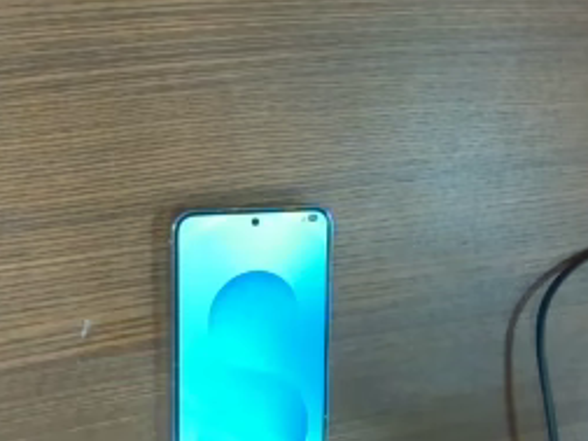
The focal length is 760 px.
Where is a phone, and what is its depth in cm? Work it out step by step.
Pixel: (248, 253)
Endpoints: (176, 376), (326, 379)
Span in pixels = sqrt((326 - 176)**2 + (379 - 376)**2) = 150 px
True span ~ 6.7 cm
Distance = focal length * true span / span in pixels = 760 * 6.7 / 150 = 33.9 cm
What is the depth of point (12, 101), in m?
0.285
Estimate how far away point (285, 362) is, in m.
0.322
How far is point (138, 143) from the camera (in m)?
0.301
